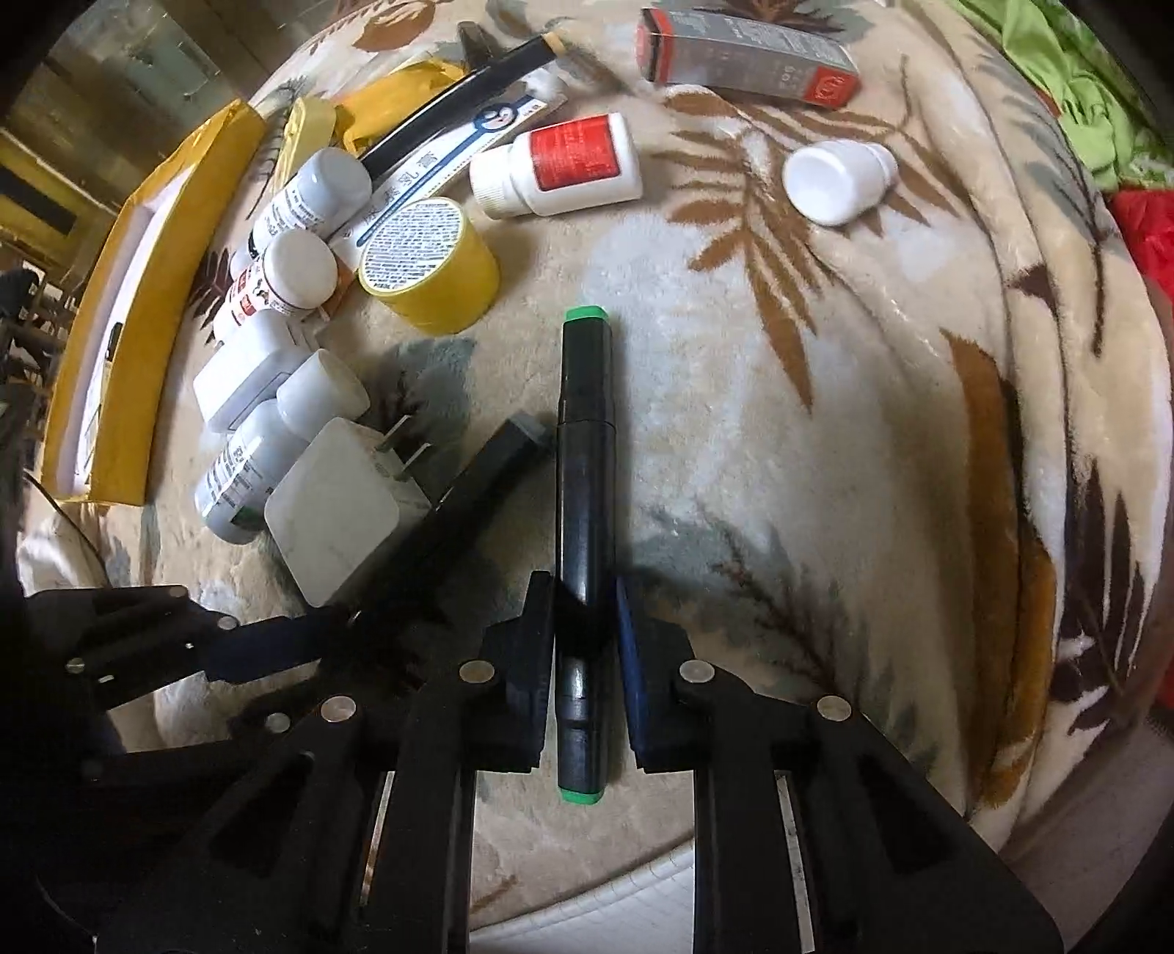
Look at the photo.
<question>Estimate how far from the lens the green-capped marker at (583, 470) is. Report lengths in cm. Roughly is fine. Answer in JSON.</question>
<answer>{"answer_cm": 12}</answer>
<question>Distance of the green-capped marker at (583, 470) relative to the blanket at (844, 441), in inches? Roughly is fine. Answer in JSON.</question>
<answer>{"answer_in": 3}</answer>
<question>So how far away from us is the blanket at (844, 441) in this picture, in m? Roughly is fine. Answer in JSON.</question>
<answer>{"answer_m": 0.12}</answer>
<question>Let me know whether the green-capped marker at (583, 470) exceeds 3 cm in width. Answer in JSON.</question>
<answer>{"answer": false}</answer>
